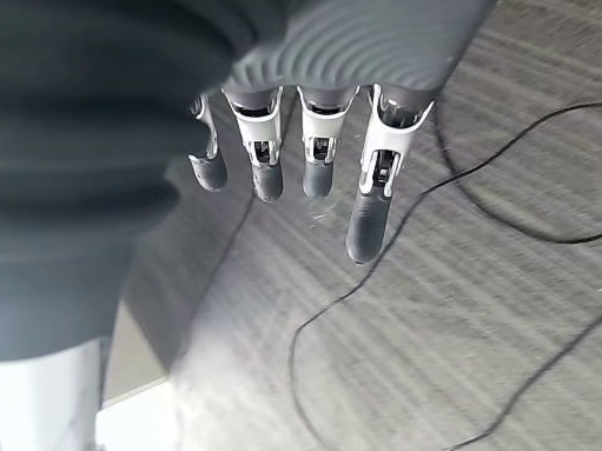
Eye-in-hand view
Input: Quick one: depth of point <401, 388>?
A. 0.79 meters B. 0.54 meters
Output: A.
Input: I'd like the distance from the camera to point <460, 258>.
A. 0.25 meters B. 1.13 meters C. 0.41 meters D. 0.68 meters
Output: D.
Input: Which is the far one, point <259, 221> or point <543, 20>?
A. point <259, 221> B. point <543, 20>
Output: A.
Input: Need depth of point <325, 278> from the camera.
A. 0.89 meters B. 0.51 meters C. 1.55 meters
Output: A.
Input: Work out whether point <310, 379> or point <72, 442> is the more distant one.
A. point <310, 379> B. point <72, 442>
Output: A.
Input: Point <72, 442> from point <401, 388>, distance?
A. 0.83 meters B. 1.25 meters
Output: A.
